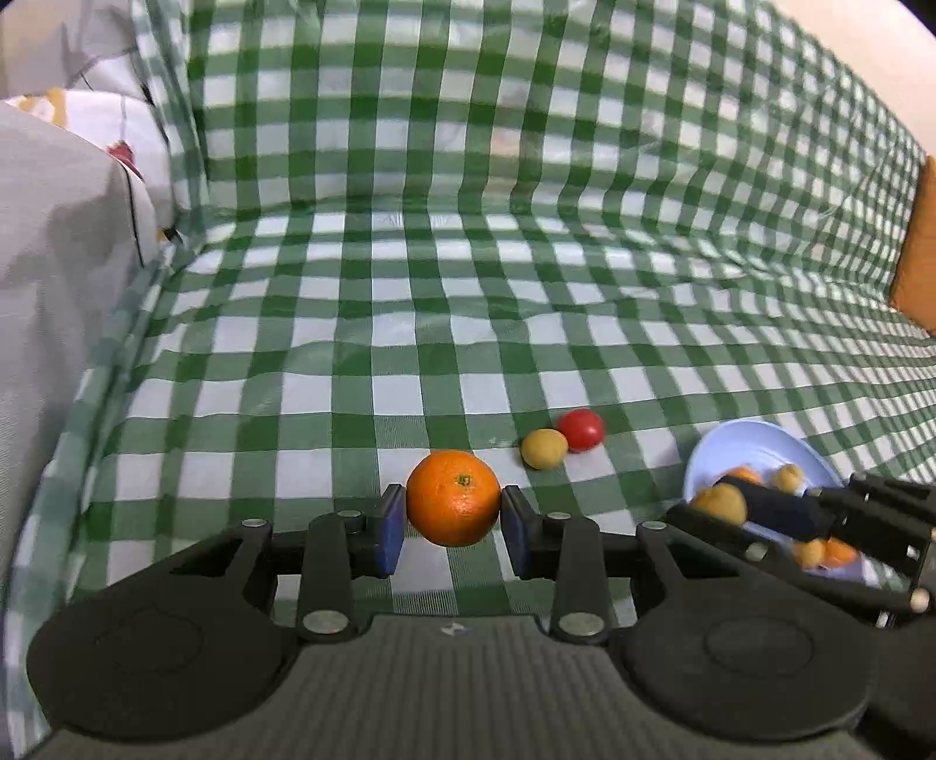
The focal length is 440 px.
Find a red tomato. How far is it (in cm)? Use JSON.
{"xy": [583, 428], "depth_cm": 28.0}
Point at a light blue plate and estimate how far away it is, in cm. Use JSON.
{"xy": [765, 447], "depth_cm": 29.5}
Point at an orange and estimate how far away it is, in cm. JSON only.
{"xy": [453, 491], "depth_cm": 14.2}
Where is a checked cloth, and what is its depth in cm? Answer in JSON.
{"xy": [456, 225], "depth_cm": 44.3}
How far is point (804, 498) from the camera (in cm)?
12.8
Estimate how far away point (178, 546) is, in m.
0.196
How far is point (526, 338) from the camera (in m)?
0.346
